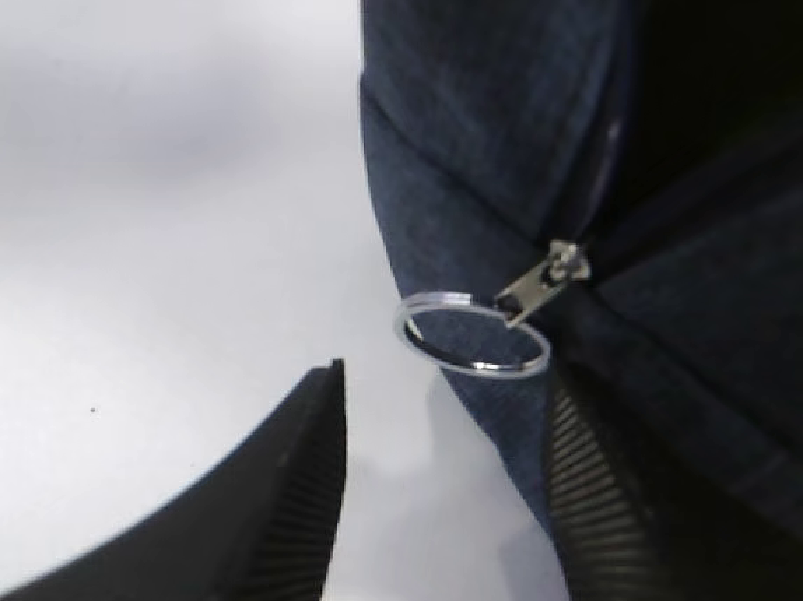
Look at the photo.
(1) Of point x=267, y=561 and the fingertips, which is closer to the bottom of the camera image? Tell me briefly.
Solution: Point x=267, y=561 is nearer the bottom of the camera image than the fingertips.
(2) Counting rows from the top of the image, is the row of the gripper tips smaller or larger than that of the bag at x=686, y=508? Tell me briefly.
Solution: The row number is smaller for the gripper tips.
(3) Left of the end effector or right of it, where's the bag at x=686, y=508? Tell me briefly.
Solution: Horizontally, the bag at x=686, y=508 is offset from the gripper to the right.
